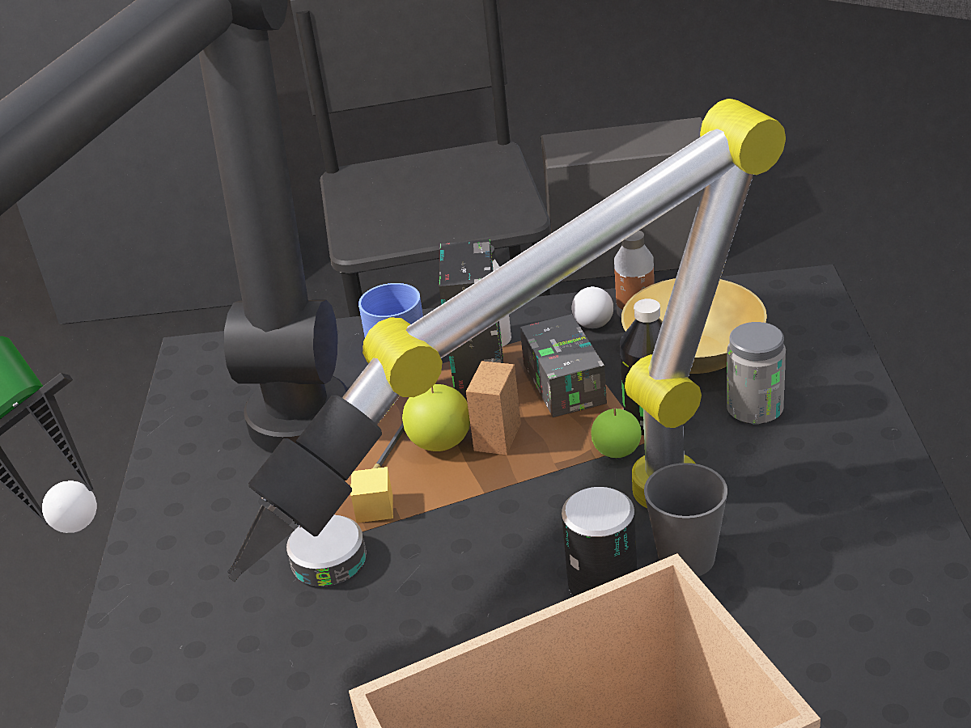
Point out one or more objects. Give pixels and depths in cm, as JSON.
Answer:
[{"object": "ball", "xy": [69, 506], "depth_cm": 105.9}, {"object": "pencil", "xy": [389, 447], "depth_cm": 160.8}]

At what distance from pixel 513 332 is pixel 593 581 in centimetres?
53.3

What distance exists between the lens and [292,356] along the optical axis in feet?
5.102

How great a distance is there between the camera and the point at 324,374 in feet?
5.227

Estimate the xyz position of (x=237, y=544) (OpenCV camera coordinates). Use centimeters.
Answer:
(-28.6, 20.8, 150.5)

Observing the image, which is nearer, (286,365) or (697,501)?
(697,501)

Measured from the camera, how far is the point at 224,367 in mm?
1800

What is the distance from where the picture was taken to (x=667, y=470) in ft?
4.562

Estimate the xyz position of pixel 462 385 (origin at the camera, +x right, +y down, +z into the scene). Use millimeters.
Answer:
(-29, 27, 1658)

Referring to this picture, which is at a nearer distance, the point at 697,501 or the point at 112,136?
the point at 697,501

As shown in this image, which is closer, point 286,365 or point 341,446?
point 341,446

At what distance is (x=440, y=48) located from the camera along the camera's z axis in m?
2.724

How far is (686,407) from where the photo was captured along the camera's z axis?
4.602ft

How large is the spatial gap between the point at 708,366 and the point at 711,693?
585mm

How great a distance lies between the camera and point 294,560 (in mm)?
1427

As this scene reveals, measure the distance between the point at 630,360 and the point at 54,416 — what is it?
2.281 feet

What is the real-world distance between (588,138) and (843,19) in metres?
1.681

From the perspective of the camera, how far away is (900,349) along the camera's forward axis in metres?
2.880
